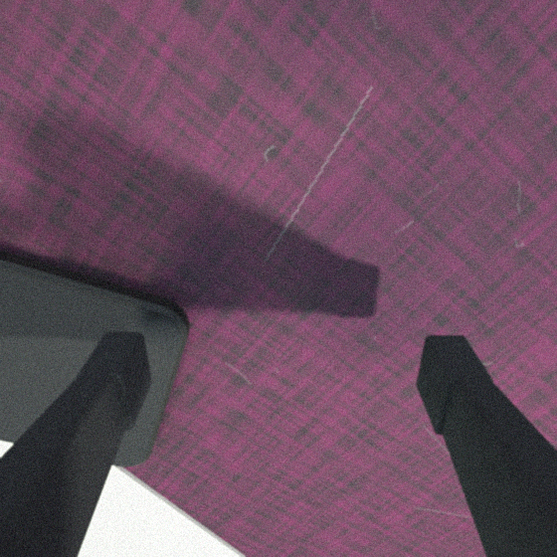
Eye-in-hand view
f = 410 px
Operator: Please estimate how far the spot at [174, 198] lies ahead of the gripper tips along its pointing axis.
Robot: 28 millimetres
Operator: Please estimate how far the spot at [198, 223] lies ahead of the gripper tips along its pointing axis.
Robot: 28 millimetres
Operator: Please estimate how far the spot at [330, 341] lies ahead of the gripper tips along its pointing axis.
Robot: 29 millimetres
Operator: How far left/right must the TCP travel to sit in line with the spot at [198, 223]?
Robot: left: 26 millimetres
